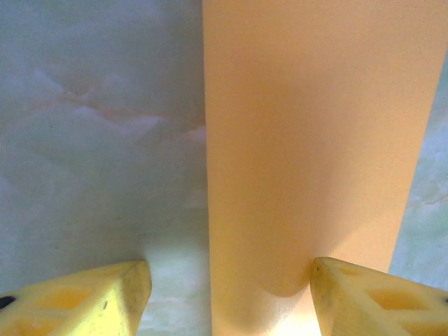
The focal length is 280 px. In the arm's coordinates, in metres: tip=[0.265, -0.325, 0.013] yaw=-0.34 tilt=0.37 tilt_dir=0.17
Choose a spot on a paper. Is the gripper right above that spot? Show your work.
Paper: pixel (308, 140)
Spot straight below the gripper: (225, 250)
Error right in the image ≈ 0.029 m
Error up in the image ≈ 0.038 m
Image right, in the arm's axes = (cos(yaw), sin(yaw)) = (cos(-0.34), sin(-0.34)) = (0.943, -0.333)
Image up, in the arm's axes = (-sin(yaw), cos(yaw)) = (0.333, 0.943)
Move = error right · image right + error up · image up = 0.029 · (0.943, -0.333) + 0.038 · (0.333, 0.943) = (0.040, 0.026) m
Goal = tip + move = (0.265, -0.325) + (0.040, 0.026) = (0.305, -0.299) m
Length of the move = √(0.040² + 0.026²) = 0.048 m
Lined up (within 0.02 m)? 0.048 ≥ 0.02, so no
